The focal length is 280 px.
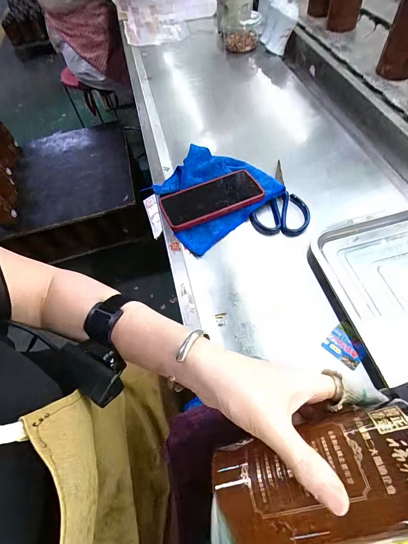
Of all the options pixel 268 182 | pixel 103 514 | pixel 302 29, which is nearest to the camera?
pixel 103 514

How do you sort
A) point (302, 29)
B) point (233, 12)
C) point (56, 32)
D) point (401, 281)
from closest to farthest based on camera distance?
point (401, 281), point (302, 29), point (233, 12), point (56, 32)

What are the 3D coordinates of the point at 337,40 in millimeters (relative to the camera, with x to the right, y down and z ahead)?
(370, -644, 788)

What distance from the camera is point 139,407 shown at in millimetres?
429

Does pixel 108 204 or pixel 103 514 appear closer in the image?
pixel 103 514

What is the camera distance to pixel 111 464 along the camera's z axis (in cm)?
32.9

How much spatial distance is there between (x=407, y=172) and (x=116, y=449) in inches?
27.06

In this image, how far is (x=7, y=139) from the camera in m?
1.147

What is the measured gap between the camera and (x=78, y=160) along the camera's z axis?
1225 millimetres

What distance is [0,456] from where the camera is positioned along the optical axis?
161mm

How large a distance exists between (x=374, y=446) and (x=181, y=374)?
0.485 ft

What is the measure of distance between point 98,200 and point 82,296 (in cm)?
85.5

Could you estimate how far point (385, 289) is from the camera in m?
0.397

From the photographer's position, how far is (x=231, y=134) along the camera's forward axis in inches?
51.44

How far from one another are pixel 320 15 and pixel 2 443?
4.008 feet

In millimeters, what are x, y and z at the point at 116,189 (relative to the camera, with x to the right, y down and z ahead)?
(-330, -313, 1070)

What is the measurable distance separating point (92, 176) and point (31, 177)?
0.240m

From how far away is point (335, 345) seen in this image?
355 millimetres

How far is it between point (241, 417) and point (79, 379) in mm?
164

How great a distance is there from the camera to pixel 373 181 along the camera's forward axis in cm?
55.0

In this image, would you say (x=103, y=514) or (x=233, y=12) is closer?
(x=103, y=514)

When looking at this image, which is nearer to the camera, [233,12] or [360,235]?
[360,235]

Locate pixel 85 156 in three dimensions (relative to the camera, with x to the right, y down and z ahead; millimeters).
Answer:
(-518, -505, 1239)
